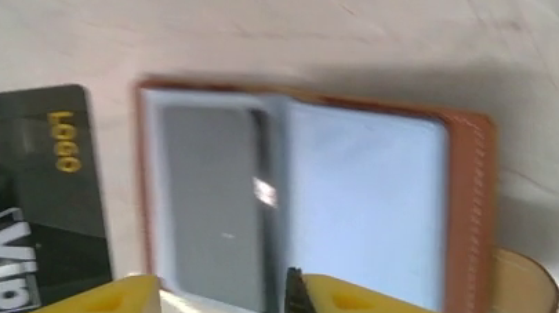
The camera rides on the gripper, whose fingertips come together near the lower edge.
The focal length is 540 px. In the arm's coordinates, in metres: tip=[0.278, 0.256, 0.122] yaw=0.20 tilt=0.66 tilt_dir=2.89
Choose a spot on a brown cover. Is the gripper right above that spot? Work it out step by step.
Brown cover: pixel (469, 130)
Spot straight below the gripper: (403, 159)
Error right in the picture ≈ 0.020 m
Error up in the picture ≈ 0.011 m
Picture right, in the arm's axes = (cos(yaw), sin(yaw)) = (cos(0.20), sin(0.20)) = (0.980, 0.199)
Picture up, in the arm's axes = (-sin(yaw), cos(yaw)) = (-0.199, 0.980)
Move = error right × picture right + error up × picture up = 0.020 × (0.980, 0.199) + 0.011 × (-0.199, 0.980) = (0.017, 0.015) m
New position = tip + move = (0.278, 0.256) + (0.017, 0.015) = (0.295, 0.271) m
Length of the move = √(0.017² + 0.015²) = 0.023 m
Lined up (within 0.02 m)? 0.023 ≥ 0.02, so no
